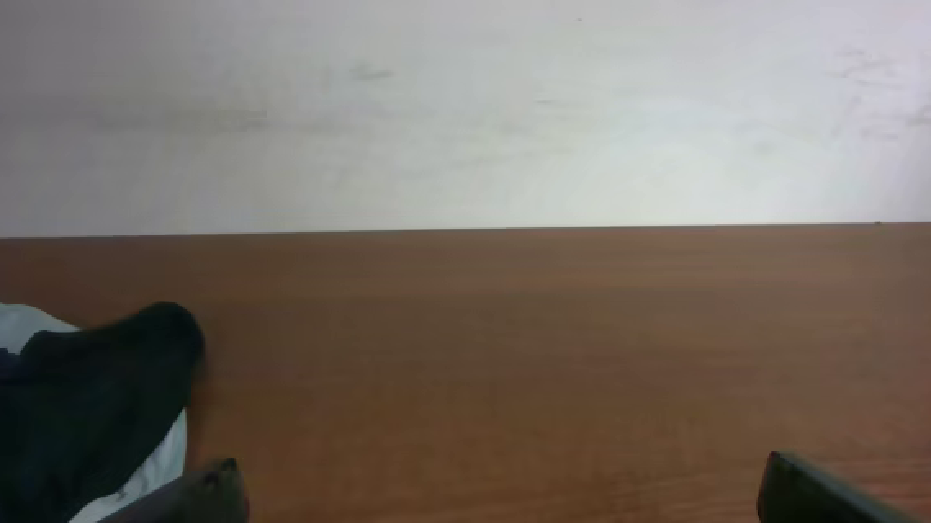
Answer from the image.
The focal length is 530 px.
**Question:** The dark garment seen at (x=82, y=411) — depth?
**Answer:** 30 centimetres, roughly.

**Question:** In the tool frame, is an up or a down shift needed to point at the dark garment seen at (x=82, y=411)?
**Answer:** You'd move down.

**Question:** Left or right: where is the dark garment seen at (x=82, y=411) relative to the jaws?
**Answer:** Left.

